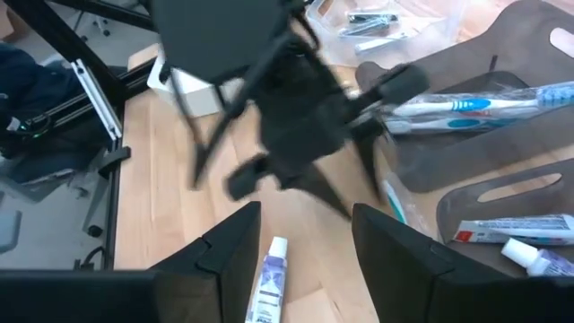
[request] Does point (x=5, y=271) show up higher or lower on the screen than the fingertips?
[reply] lower
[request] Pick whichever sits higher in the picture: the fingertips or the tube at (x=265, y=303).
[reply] the fingertips
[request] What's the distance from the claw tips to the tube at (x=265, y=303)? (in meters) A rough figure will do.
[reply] approx. 0.20 m
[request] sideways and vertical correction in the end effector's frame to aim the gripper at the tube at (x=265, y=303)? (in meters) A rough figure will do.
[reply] left by 0.03 m, then down by 0.16 m
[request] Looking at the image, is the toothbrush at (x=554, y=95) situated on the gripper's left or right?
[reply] right
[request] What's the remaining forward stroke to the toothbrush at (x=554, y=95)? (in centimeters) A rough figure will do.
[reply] approx. 15 cm
